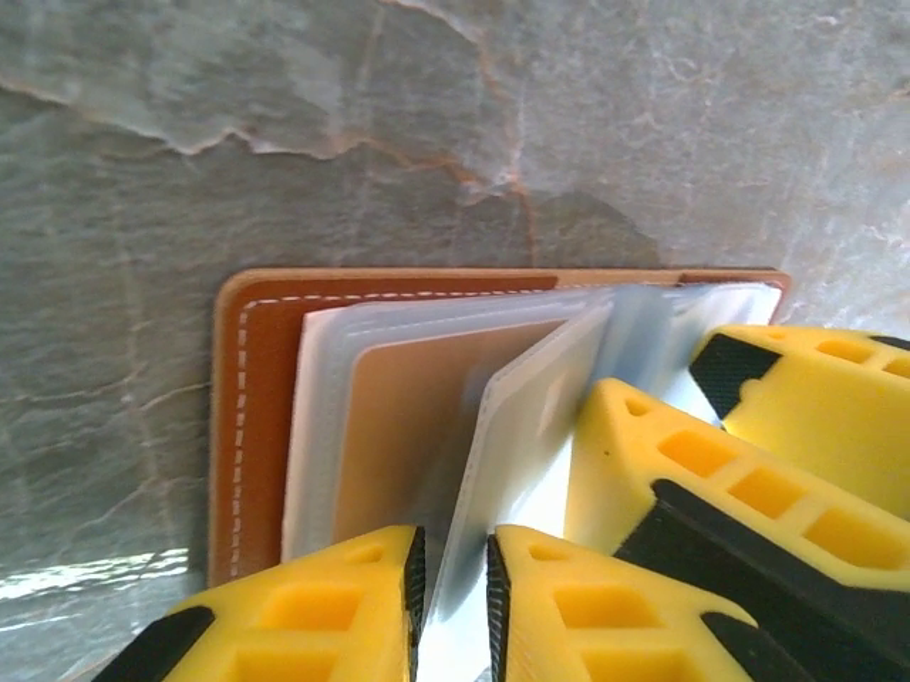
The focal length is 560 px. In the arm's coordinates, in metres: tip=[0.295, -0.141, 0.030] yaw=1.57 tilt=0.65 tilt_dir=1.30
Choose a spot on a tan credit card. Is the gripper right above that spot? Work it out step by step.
Tan credit card: at (391, 441)
Going straight down, the gripper lands at: (424, 512)
Offset right in the picture ≈ -0.004 m
Offset up in the picture ≈ 0.020 m
Picture right, in the arm's axes = (cos(yaw), sin(yaw)) = (cos(1.57), sin(1.57)) = (0.001, 1.000)
Picture up, in the arm's axes = (-sin(yaw), cos(yaw)) = (-1.000, 0.001)
Move = offset right × picture right + offset up × picture up = -0.004 × (0.001, 1.000) + 0.020 × (-1.000, 0.001) = (-0.020, -0.004) m
New position = tip + move = (0.295, -0.141) + (-0.020, -0.004) = (0.275, -0.145) m
Distance to move = √((-0.020)² + (-0.004)²) = 0.02040 m
Lined up (within 0.02 m)? 0.02040 ≥ 0.02, so no
